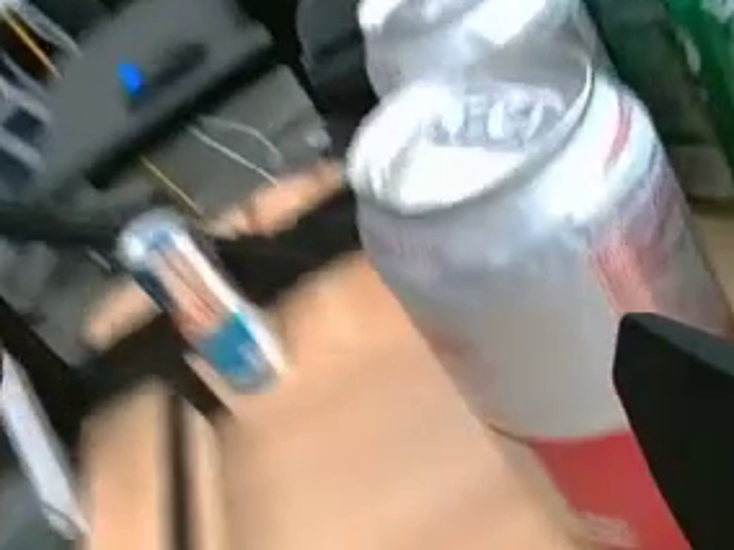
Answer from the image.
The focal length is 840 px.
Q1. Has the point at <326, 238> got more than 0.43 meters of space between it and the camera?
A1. Yes

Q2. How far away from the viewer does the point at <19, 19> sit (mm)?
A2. Roughly 2782 millimeters

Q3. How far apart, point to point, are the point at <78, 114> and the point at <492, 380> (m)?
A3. Roughly 1.065 meters

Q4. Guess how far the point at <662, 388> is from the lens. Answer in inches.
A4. Roughly 4.1 inches

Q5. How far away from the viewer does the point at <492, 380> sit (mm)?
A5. Roughly 189 millimeters

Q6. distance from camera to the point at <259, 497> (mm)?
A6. Roughly 312 millimeters

